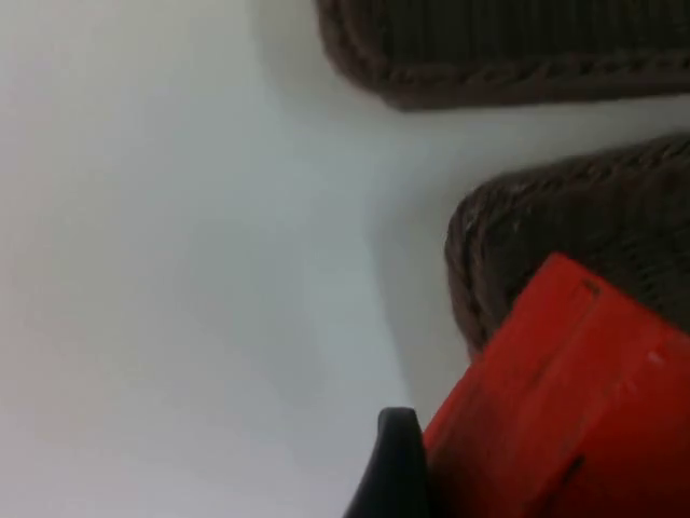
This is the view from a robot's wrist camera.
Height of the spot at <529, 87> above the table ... 69mm
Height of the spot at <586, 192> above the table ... 55mm
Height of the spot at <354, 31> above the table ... 73mm
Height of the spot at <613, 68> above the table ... 71mm
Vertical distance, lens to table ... 333mm
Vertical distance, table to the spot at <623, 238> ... 15mm
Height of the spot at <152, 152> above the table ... 0mm
